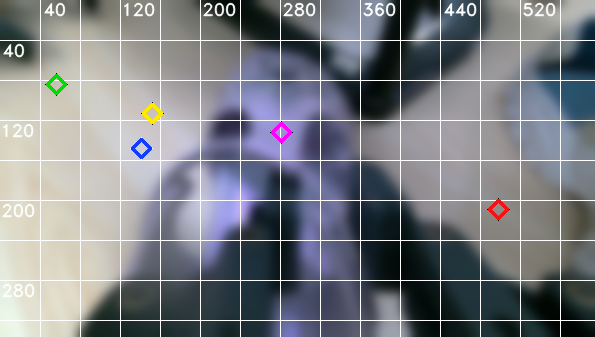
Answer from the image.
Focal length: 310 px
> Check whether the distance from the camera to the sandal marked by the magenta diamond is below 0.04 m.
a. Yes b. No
b
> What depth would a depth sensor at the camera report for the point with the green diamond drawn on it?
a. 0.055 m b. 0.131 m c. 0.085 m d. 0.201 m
d
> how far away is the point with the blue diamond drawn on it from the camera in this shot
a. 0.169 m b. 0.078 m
a
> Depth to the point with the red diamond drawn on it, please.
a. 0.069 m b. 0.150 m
b
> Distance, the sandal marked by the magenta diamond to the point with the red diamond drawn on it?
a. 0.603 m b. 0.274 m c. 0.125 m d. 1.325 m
c
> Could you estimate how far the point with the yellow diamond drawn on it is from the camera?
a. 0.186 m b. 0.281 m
a
